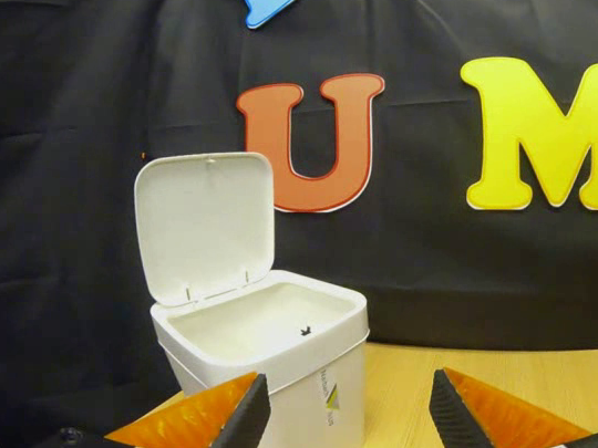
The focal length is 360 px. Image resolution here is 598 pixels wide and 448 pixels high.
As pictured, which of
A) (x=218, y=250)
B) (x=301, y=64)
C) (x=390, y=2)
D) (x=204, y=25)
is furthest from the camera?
(x=204, y=25)

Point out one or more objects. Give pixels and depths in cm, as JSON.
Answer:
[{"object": "open white plastic bin", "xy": [267, 355], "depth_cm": 27.9}]

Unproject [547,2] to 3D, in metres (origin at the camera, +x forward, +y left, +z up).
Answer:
(0.398, -0.420, 0.470)

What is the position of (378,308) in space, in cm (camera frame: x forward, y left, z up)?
(66.4, -15.2, -18.9)

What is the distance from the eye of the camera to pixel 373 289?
0.656m

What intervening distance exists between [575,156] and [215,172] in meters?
0.547

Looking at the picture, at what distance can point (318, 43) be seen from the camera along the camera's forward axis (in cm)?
63.1

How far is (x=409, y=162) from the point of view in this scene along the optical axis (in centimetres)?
58.4

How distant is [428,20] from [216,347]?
27.45 inches

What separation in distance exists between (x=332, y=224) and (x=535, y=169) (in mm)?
386

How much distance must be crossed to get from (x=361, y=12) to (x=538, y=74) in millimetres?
364

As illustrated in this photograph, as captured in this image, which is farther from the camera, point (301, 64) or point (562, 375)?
point (301, 64)

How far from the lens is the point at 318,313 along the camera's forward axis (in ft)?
1.478

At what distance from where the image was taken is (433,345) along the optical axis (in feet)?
2.123

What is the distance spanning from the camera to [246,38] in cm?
70.5

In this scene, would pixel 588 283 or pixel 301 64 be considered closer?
pixel 588 283

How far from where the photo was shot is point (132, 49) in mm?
725

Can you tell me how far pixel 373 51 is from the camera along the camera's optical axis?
58.2cm
